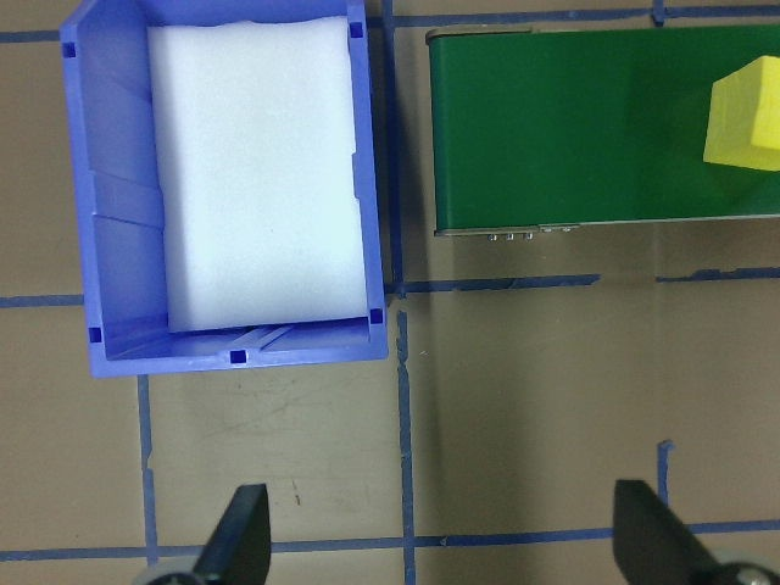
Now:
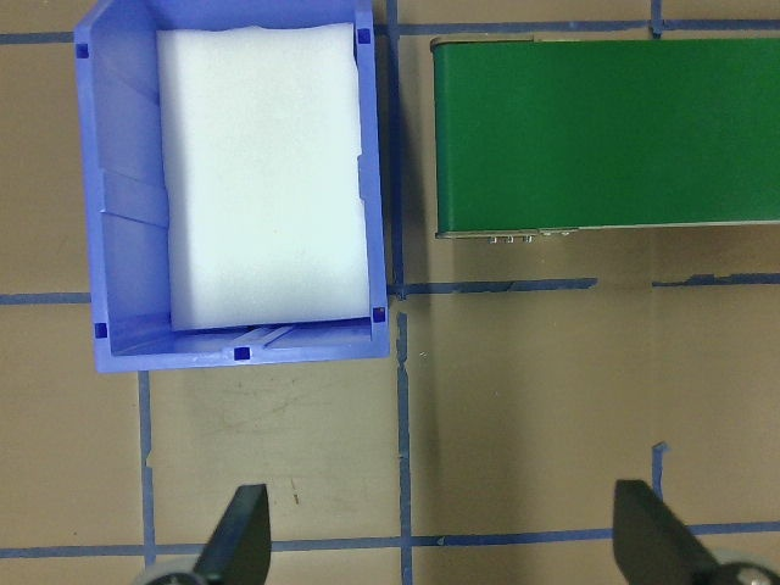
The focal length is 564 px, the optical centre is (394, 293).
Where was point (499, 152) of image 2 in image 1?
[497, 147]
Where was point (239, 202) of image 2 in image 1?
[234, 202]
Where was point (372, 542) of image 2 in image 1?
[374, 543]
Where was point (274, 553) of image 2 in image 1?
[275, 554]
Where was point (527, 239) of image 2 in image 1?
[527, 236]
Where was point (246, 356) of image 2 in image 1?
[243, 359]
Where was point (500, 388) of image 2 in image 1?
[502, 386]
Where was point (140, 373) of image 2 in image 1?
[138, 376]
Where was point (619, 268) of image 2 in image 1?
[623, 263]
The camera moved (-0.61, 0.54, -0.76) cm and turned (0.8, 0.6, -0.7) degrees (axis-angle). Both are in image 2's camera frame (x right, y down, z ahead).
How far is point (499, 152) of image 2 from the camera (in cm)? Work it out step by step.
In image 1: (497, 147)
Lens distortion: small
With the camera's turn undone = (497, 147) rotated by (-0.8, -0.6, 0.7) degrees = (492, 157)
Parallax in x = 492 − 499 = -7 px, too small to triangulate
Depth by eye ≈ 45.1 cm
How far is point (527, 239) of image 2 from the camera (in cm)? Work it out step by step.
In image 1: (527, 236)
Lens distortion: small
With the camera's turn undone = (527, 236) rotated by (-0.8, -0.6, 0.7) degrees = (521, 246)
Parallax in y = 246 − 239 = 7 px, too small to triangulate
Depth by eye ≈ 46.9 cm
